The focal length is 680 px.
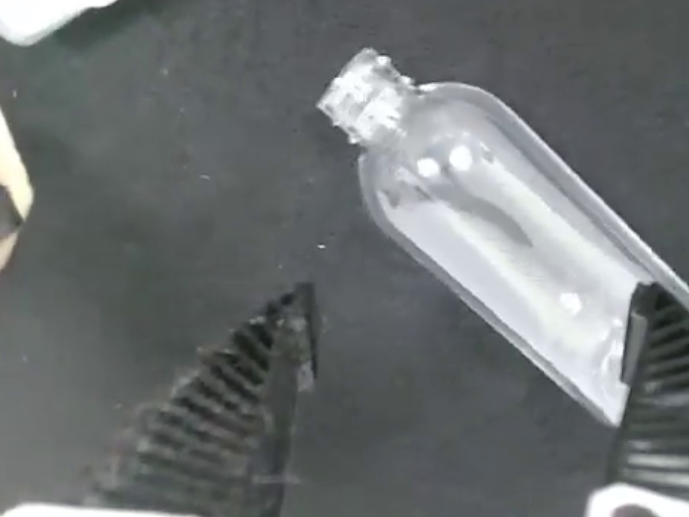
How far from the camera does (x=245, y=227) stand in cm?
20.0

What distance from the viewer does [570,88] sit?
169 millimetres

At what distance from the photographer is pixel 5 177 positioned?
0.20m

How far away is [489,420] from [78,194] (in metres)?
0.15

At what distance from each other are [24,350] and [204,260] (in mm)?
74

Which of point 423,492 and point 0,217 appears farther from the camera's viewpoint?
point 423,492

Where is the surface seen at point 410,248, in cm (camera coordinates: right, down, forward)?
(1.9, -0.3, 19.8)

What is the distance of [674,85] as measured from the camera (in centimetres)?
16.6

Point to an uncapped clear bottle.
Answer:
[501,229]

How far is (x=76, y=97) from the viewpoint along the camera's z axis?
0.19 metres

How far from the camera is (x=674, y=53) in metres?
0.16

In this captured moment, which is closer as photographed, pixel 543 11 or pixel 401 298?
pixel 543 11

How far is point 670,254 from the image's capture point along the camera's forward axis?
19.0 centimetres

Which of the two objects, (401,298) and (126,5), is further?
(401,298)

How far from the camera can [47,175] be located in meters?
0.20

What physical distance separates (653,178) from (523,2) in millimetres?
60

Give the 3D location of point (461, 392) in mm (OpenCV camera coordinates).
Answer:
(38, 43, 221)

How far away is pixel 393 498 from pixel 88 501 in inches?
7.05
